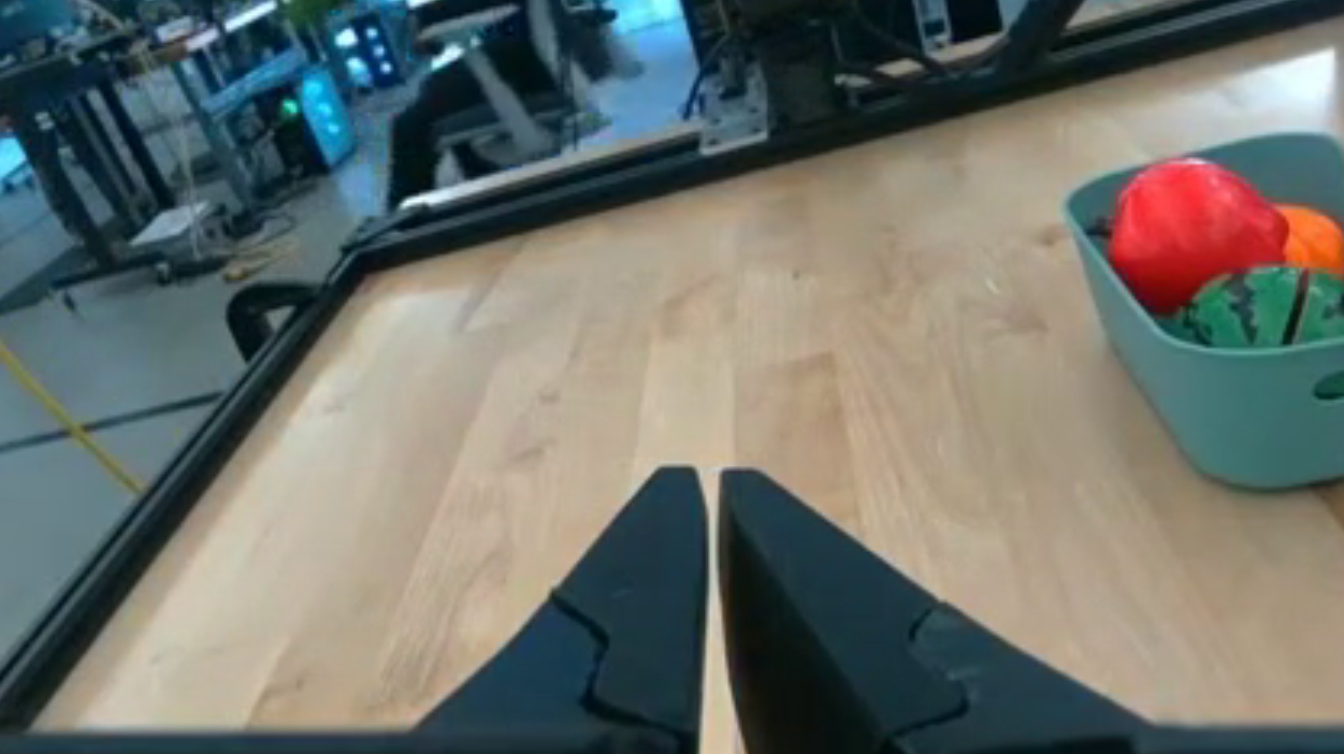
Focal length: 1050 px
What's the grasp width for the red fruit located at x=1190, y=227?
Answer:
roughly 2.2 inches
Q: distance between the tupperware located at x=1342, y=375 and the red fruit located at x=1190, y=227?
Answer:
roughly 2.9 inches
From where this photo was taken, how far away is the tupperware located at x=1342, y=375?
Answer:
roughly 12.2 inches
